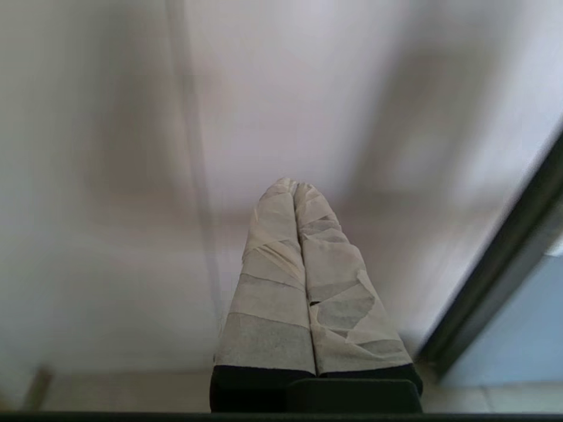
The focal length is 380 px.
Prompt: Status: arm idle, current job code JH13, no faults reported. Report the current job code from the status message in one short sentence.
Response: The current job code is JH13.

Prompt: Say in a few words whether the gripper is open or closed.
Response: The gripper is closed.

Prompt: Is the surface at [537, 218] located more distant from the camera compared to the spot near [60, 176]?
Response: yes

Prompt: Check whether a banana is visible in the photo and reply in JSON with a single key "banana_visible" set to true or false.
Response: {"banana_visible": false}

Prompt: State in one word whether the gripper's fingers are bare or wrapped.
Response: Wrapped

